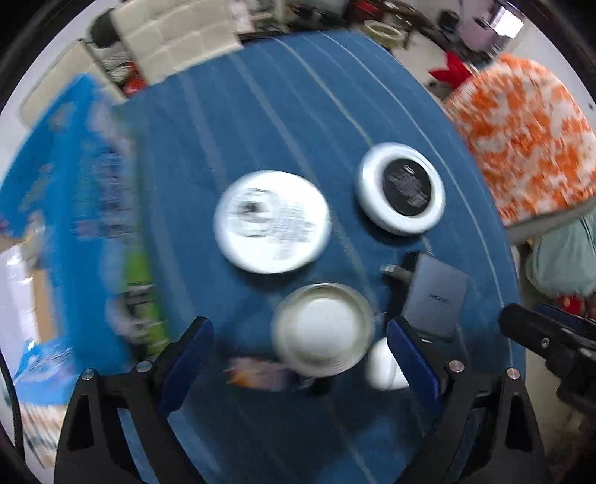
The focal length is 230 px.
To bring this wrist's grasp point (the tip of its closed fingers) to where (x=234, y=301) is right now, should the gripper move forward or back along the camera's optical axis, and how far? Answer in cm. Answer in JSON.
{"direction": "forward", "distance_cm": 2.9}

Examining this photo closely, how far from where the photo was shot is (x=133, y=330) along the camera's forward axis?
0.110 meters

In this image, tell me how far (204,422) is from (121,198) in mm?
198

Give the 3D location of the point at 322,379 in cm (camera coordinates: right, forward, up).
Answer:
(1.7, 15.2, -9.6)

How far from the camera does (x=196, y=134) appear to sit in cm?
18.0

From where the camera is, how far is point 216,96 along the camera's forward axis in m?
0.188

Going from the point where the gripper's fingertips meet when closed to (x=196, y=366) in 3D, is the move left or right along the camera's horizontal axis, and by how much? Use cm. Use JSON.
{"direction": "left", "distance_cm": 4.4}

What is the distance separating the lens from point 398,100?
0.625 ft

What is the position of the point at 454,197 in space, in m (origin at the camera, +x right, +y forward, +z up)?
(0.147, 0.175, 0.052)

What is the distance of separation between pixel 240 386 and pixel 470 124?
2.254ft

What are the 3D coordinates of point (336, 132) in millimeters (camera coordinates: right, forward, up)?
(33, 182, 107)

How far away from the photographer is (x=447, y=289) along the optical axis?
0.138 metres

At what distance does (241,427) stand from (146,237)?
180 millimetres

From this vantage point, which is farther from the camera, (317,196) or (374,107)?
(374,107)

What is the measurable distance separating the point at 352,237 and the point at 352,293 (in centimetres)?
4.6

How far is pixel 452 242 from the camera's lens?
16.9cm

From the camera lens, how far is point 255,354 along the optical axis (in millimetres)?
155

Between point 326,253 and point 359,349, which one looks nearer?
point 359,349

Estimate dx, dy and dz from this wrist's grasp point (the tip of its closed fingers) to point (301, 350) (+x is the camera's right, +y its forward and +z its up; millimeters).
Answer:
(2, 6, -28)

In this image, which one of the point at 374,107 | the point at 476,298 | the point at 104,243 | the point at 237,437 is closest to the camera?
the point at 104,243

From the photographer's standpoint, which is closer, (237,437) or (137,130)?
(237,437)

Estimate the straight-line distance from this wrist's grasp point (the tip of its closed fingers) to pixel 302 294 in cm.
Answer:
1.5

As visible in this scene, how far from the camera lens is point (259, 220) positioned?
0.135 m

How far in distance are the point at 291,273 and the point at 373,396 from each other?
12.1 cm

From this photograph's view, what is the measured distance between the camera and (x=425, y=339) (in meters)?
0.134

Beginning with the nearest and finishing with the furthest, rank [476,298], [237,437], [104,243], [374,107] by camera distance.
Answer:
1. [104,243]
2. [237,437]
3. [476,298]
4. [374,107]

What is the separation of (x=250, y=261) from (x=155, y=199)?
118mm
